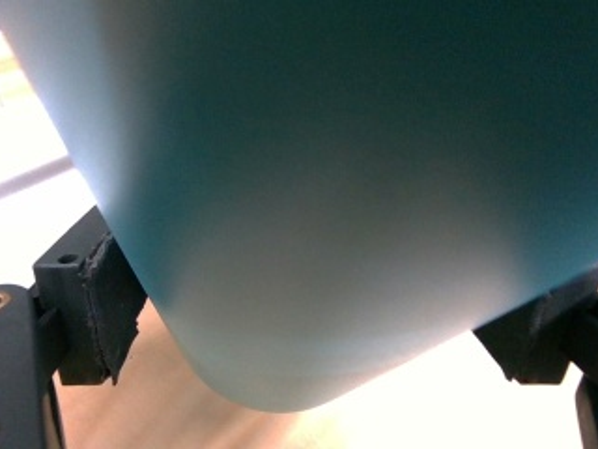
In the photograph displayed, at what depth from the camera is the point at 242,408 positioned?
164mm

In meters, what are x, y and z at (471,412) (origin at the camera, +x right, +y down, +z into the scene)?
(0.074, 0.081, 0.179)

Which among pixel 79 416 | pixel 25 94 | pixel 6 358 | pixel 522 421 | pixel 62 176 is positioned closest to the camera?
pixel 6 358

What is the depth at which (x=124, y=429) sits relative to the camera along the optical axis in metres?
0.152

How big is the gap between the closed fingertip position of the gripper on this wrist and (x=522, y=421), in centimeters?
15.2

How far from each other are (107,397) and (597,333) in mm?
162

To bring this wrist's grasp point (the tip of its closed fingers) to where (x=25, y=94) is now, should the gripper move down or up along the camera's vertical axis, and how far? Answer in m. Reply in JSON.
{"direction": "up", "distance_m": 0.090}

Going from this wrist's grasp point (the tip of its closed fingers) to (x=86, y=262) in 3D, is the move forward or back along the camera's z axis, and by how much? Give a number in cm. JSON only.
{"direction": "back", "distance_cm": 3.5}

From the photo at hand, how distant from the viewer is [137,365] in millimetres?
168

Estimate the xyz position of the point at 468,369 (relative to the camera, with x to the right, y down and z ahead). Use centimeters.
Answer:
(7.7, 6.7, 19.2)

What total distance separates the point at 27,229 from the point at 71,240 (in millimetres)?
146

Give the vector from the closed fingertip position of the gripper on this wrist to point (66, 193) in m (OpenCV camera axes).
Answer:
(-0.123, -0.012, 0.103)

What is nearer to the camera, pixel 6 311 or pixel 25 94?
pixel 6 311

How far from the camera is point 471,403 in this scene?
0.597 ft

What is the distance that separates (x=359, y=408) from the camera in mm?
172

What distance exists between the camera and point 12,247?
0.185 m

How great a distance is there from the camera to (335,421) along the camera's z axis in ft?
0.548

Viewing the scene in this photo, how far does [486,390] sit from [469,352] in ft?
0.057

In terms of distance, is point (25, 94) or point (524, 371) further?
point (25, 94)

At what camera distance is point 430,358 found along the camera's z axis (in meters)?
0.193

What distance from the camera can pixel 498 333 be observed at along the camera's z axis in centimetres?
8.8

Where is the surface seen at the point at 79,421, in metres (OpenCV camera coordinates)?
(-0.085, 0.077, 0.150)

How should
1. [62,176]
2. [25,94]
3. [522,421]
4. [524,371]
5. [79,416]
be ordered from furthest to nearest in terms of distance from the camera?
[25,94] > [62,176] > [522,421] > [79,416] > [524,371]

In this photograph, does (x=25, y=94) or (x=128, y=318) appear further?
(x=25, y=94)
